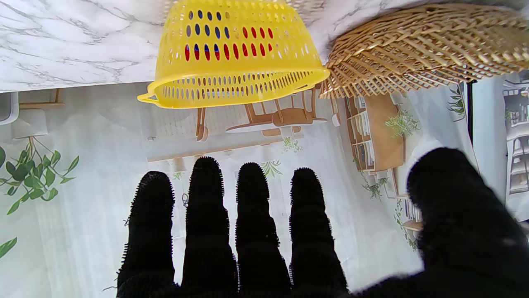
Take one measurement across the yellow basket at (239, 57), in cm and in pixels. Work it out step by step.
True size: about 13.1 cm
Edges: (158, 54), (318, 54)
Apparent size = 318 - 158 = 160 px
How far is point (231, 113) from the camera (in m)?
0.70
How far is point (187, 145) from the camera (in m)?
0.65
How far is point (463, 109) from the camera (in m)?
1.19
